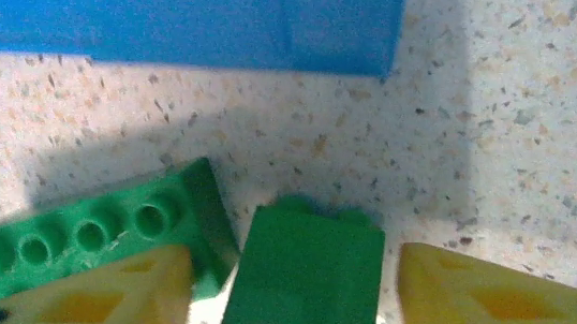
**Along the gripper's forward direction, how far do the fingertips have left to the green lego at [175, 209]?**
approx. 0.4 in

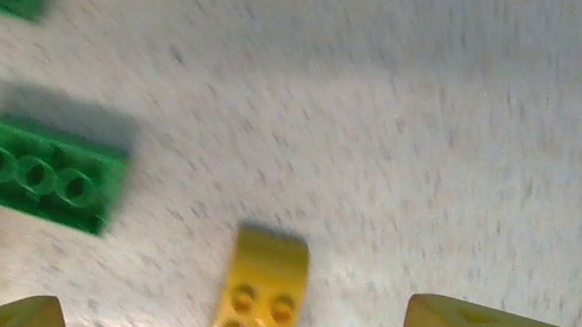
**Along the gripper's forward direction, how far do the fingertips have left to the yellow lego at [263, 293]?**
approx. 2.9 in

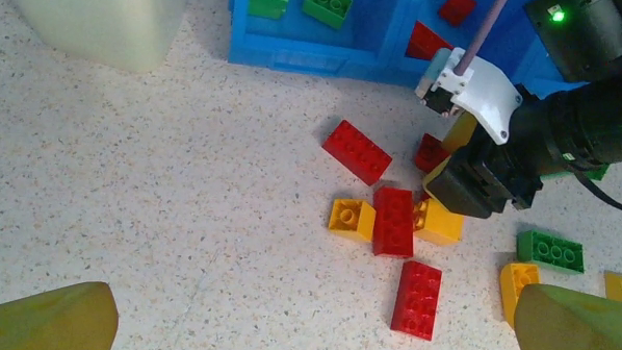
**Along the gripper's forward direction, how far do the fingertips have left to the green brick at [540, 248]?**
approx. 10.5 in

